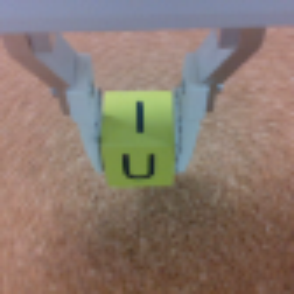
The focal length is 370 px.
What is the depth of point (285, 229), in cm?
21.1
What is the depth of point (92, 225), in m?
0.219
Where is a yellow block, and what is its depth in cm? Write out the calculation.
Pixel: (138, 134)
Endpoints: (103, 140), (173, 140)
Size in pixels = 173 - 103 = 70 px
Physical size ≈ 3.2 cm
Depth = focal length * physical size / size in pixels = 370 * 3.2 / 70 = 16.9 cm
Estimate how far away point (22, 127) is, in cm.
26.8
